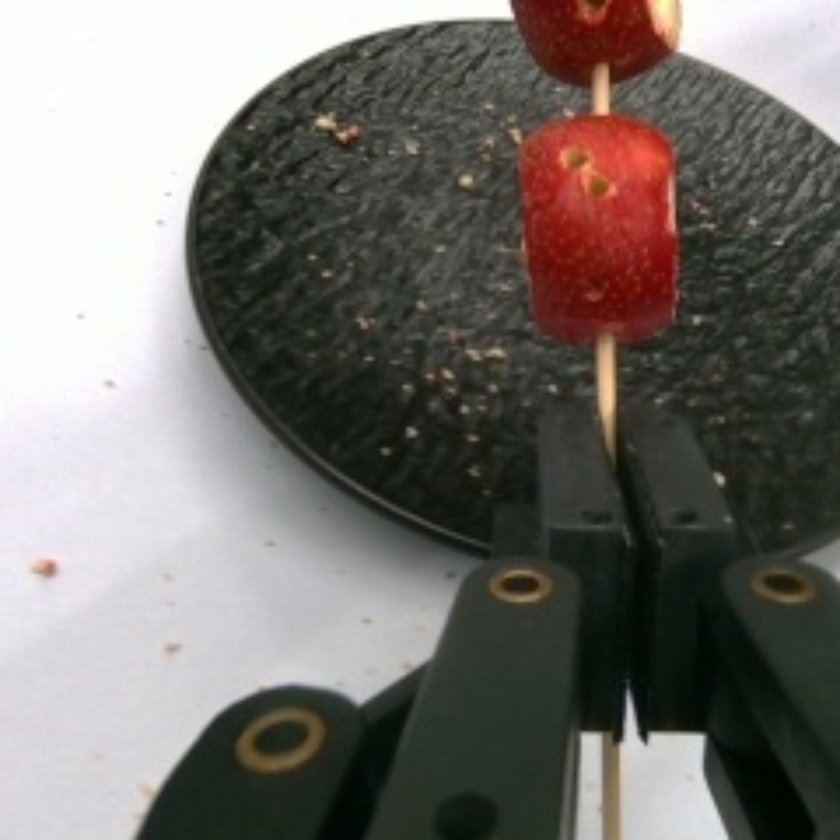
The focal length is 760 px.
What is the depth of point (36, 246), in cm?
20.2
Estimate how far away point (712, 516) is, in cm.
7.9
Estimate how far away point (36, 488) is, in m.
0.165
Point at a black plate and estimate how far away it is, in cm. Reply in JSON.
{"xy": [355, 267], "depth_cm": 20.1}
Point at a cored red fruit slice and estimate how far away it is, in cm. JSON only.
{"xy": [596, 166], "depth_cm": 8.8}
